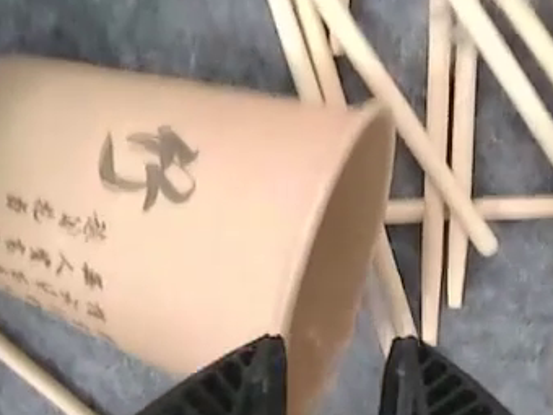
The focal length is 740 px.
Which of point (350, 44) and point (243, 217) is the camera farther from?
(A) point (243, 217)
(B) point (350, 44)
(B)
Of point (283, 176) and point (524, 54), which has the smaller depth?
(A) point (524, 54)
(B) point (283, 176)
(B)
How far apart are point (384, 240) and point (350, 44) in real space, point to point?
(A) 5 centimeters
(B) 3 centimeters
(A)
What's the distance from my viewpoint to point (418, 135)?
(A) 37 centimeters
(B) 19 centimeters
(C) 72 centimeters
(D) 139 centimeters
(B)
